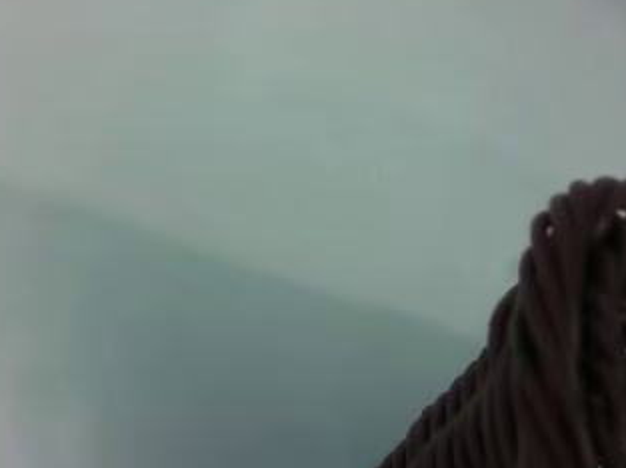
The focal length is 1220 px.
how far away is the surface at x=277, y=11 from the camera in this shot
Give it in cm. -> Roughly 51.1 cm.
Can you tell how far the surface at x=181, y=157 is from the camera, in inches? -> Roughly 16.9 in.
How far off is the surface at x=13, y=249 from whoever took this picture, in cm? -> Roughly 36.6 cm.
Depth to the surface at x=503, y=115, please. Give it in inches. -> Roughly 21.5 in.
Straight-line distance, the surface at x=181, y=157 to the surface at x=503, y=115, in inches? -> Roughly 7.0 in.
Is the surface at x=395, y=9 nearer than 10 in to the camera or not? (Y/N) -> N.
